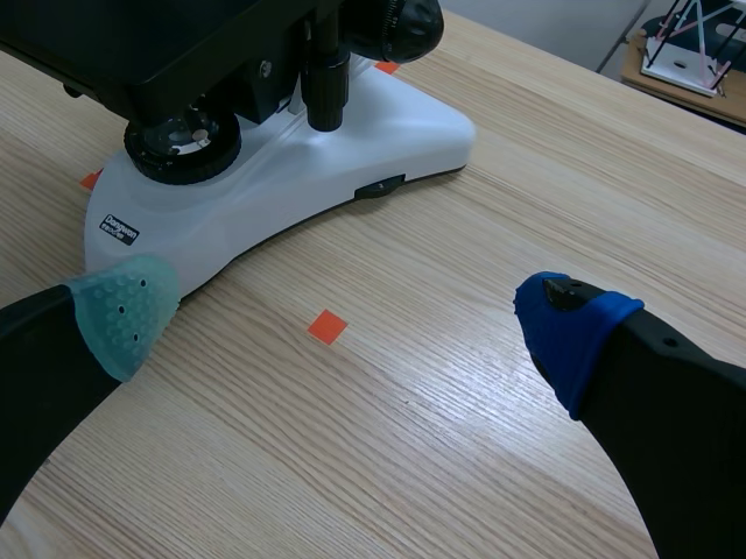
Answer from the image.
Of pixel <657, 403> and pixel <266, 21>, pixel <657, 403> is higher.
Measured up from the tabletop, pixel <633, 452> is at 0.196 m.
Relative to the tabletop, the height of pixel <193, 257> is 0.046 m.
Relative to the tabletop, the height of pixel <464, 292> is 0.000 m.
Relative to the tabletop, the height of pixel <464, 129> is 0.040 m.
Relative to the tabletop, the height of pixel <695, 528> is 0.204 m.
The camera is 0.278 m above the tabletop.
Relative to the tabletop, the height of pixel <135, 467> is 0.000 m.
